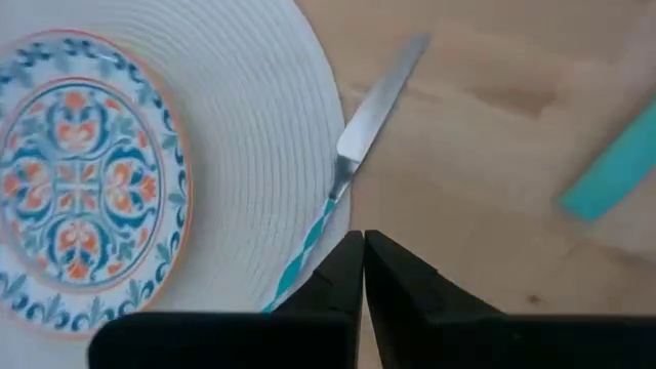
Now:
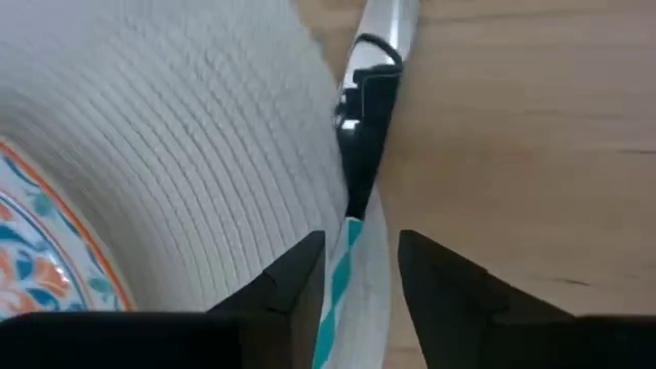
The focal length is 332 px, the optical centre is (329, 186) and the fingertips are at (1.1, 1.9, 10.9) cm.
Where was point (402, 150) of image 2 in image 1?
[371, 169]
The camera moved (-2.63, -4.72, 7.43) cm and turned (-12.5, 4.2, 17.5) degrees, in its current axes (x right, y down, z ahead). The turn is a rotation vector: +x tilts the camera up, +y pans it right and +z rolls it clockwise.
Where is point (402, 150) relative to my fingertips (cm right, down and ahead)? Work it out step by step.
Same point in image 1: (371, 169)
Lens distortion: small
Without the rotation = (371, 169) rotated by (12.5, -4.2, -17.5) degrees = (329, 87)
Disparity in x = 329 - 402 = -73 px
Pixels from centre = 329 - 329 = 0 px
Depth = (focal length * move right - pixels from centre * move ahead) / disparity = (332 * (-2.63) - 0 * 7.43) / (-73) = (-873.16 - 0) / (-73) = -873.16 / (-73) = 12.0 cm
Right of the camera = (x - centre x) * depth / focal length = (402 - 329) * 12.0 / 332 = 2.6 cm
Down from the camera = (y - centre y) * depth / focal length = (150 - 186) * 12.0 / 332 = -1.3 cm
From the fingertips = (right, down, depth) - fingertips = (2.6, -1.3, 12.0) - (1.1, 1.9, 10.9) = (1.5, -3.2, 1.1) cm
Would closing now pinch that exact spot? no
